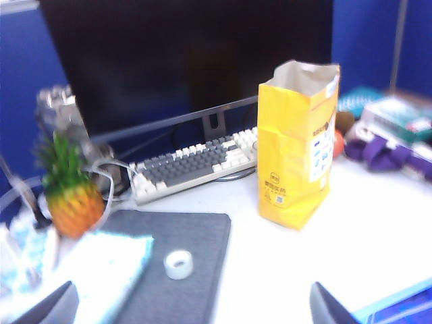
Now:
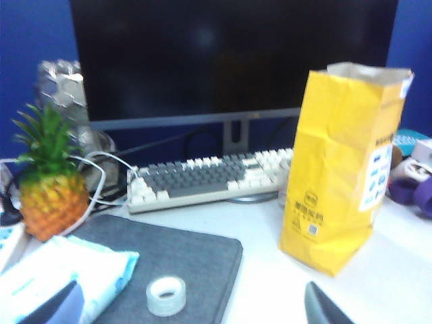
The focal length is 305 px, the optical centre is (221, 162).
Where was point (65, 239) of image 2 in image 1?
[94, 235]
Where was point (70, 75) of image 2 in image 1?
[64, 100]
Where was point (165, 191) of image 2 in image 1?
[162, 181]
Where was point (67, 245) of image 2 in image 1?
[96, 239]
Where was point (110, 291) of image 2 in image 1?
[139, 269]
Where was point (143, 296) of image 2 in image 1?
[162, 267]
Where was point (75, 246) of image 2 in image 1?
[103, 238]
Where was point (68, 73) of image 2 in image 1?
[62, 98]
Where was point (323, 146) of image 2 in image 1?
[277, 139]
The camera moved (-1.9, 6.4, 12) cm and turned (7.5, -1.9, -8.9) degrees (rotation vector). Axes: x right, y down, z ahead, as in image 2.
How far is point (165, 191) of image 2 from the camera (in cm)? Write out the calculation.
Same point in image 1: (162, 181)
Lens distortion: small
Without the rotation = (162, 181) rotated by (-7.5, 1.9, 8.9) degrees = (166, 213)
Parallax in y = 213 - 191 = 22 px
Pixels from centre = 213 - 162 = 51 px
Depth = (focal length * move down - pixels from centre * move ahead) / parallax = (305 * 6.4 - 51 * 12) / 22 = (1952 - 612) / 22 = 1340 / 22 = 60.9 cm
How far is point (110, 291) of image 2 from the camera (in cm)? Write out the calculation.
Same point in image 1: (139, 269)
Lens distortion: small
Without the rotation = (139, 269) rotated by (-7.5, 1.9, 8.9) degrees = (126, 301)
Parallax in x = 126 - 110 = 16 px
Pixels from centre = 126 - 221 = -95 px
Depth = (focal length * move right - pixels from centre * move ahead) / parallax = (305 * (-1.9) - (-95) * 12) / 16 = (-579.5 - (-1140)) / 16 = 560.5 / 16 = 35.0 cm
